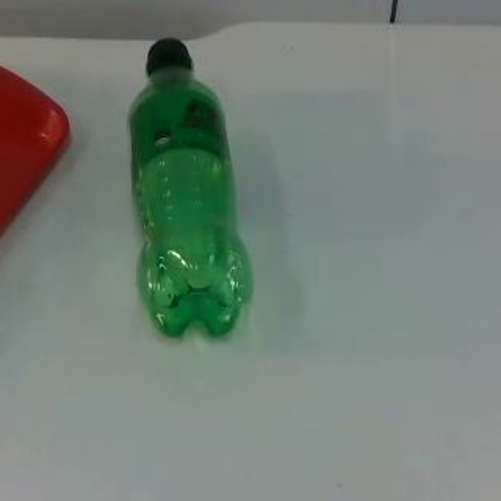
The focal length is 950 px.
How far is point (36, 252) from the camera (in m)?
0.564
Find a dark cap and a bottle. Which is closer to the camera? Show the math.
Dark cap: pixel (168, 52), depth: about 62.2 cm
Bottle: pixel (196, 277), depth: about 47.8 cm
Depths: 47.8 < 62.2
Closer to the camera: bottle
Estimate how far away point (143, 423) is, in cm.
47.7
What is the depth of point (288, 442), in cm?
46.6
